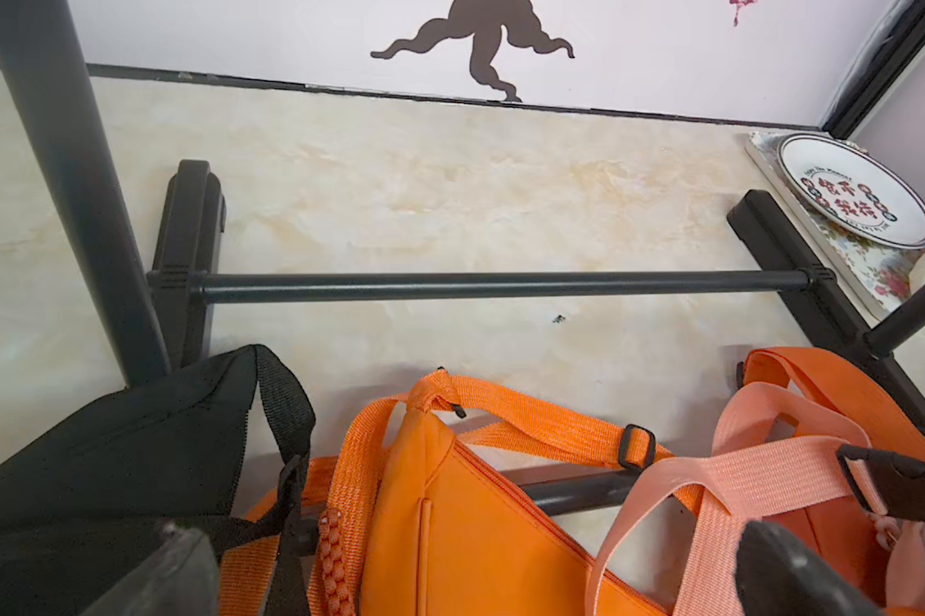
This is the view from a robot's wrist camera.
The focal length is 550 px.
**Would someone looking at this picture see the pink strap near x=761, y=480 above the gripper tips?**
Yes.

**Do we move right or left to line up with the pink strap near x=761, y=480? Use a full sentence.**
The pink strap near x=761, y=480 lies to the gripper's right.

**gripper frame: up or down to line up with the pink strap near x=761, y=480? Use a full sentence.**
The gripper should go down.

